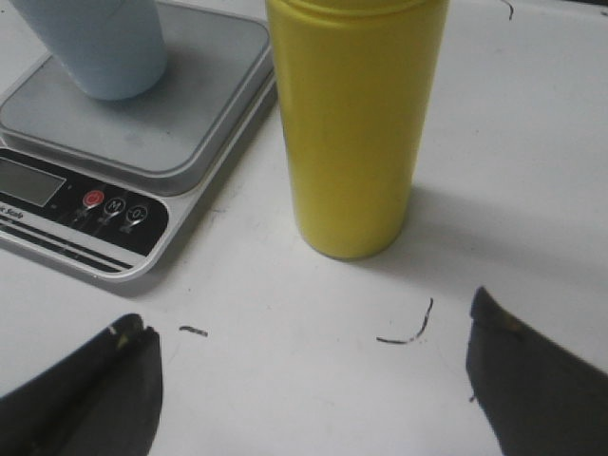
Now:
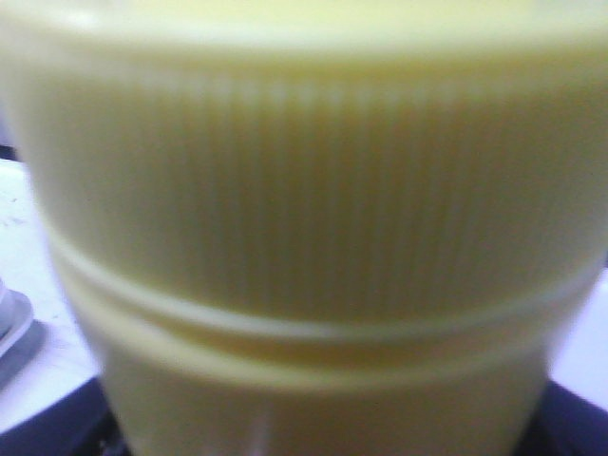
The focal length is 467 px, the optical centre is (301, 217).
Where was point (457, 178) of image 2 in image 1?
out of view
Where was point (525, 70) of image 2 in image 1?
out of view
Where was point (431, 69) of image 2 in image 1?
out of view
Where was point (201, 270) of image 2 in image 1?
out of view
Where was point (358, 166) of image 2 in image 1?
out of view
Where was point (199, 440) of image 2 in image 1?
on the gripper
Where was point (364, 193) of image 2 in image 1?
out of view
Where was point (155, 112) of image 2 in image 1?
out of view
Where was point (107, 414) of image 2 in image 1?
on the gripper
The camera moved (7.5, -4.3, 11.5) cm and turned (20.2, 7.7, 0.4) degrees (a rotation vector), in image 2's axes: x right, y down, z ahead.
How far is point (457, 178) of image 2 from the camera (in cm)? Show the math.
In image 1: out of view, so can't triangulate
Estimated depth ≈ 7.5 cm
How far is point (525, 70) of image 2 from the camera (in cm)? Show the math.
In image 1: out of view, so can't triangulate
Estimated depth ≈ 8.2 cm
